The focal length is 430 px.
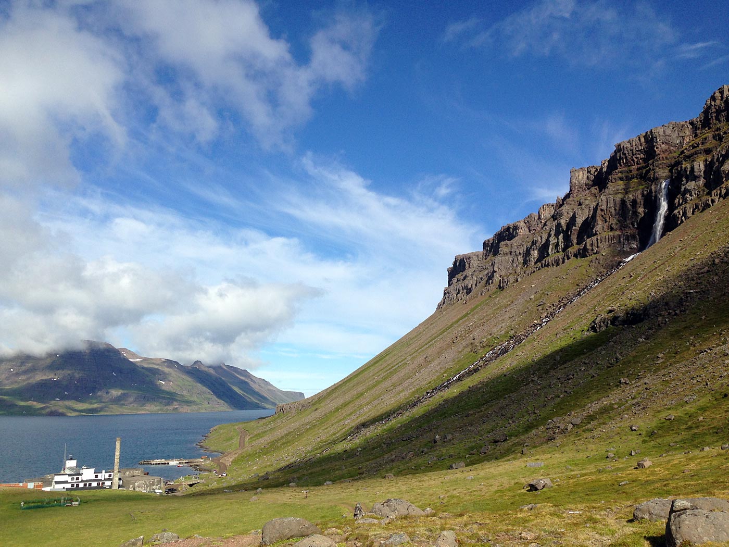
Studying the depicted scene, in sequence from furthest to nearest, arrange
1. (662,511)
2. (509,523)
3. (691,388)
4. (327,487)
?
1. (327,487)
2. (691,388)
3. (509,523)
4. (662,511)

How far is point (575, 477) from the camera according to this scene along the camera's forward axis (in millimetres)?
48281

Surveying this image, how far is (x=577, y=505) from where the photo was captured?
3694 cm

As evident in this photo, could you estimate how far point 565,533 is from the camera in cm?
2902

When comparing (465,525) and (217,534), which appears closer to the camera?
(465,525)

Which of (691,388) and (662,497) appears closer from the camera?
(662,497)

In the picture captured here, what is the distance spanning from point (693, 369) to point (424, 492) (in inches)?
1743

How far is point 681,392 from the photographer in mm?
61031

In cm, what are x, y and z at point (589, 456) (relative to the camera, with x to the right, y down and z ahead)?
(2909, 2357, 5584)

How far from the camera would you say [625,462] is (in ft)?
164

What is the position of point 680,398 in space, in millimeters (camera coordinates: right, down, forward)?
(43806, 17342, 59875)

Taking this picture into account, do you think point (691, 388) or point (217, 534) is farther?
point (691, 388)

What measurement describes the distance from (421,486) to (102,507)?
5328 cm

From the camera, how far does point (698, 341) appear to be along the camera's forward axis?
7112 cm

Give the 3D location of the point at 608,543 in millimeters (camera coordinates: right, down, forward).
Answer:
(14555, 16109, 25797)

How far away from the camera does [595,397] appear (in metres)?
73.8

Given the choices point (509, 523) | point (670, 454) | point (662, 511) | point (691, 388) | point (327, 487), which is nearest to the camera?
point (662, 511)

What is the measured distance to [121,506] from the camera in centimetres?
7356

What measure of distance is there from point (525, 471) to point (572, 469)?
588 cm

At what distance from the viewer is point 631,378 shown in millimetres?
72625

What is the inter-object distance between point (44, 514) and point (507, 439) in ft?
246

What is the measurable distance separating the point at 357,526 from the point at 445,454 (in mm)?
46961

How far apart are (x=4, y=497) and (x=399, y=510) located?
79.3 meters
